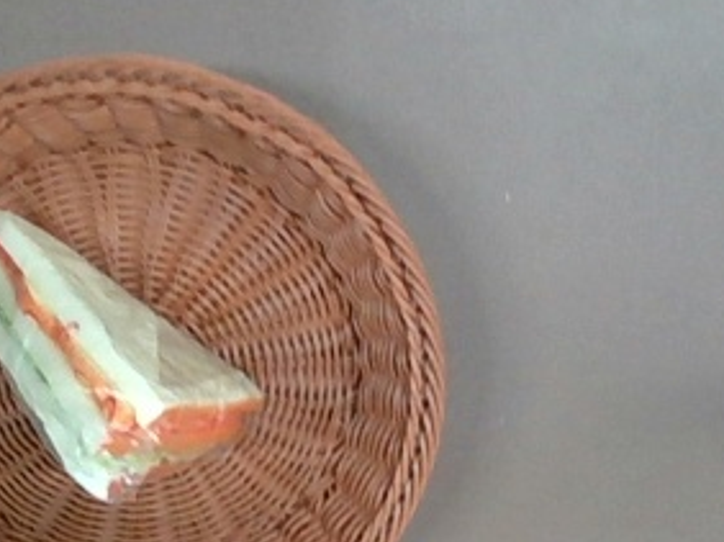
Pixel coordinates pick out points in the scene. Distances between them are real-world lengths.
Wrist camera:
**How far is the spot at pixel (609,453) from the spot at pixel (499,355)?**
Approximately 81 mm

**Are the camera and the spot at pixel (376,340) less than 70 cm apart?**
Yes

